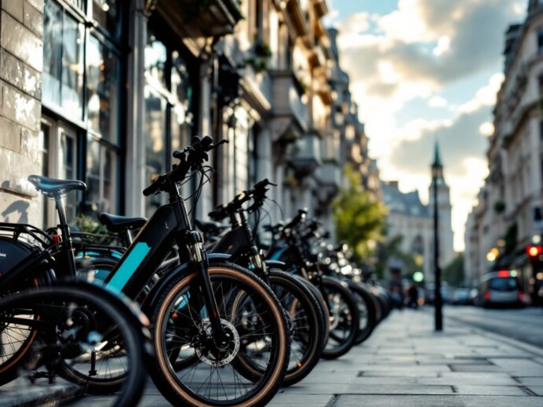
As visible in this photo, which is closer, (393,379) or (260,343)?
(260,343)

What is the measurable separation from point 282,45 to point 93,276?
20.2 metres

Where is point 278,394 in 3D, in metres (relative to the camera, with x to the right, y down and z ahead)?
(0.04, 1.28, 5.72)

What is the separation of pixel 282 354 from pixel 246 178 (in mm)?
15045

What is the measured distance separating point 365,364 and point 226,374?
375cm

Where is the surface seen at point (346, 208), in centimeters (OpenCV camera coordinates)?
(397, 29, 4509)

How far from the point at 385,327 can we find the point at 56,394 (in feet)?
53.5

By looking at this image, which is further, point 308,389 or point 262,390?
point 308,389

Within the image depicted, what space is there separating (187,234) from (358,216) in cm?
4125

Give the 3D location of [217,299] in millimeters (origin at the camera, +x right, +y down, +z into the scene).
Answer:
(-284, 510, 4491)

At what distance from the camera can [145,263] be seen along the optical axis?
463cm

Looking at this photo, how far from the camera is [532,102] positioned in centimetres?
5941

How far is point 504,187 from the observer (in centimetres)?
8000

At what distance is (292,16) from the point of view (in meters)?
26.4

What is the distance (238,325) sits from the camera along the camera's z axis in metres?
4.88

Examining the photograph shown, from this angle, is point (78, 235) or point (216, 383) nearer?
point (216, 383)

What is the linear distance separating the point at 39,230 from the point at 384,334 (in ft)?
38.7

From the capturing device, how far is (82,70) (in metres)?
10.1

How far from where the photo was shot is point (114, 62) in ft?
37.1

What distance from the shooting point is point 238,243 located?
5729mm

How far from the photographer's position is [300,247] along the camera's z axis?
8.23 metres

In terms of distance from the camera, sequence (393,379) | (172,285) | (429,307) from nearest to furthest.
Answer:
(172,285), (393,379), (429,307)

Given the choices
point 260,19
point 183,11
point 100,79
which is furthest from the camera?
point 260,19
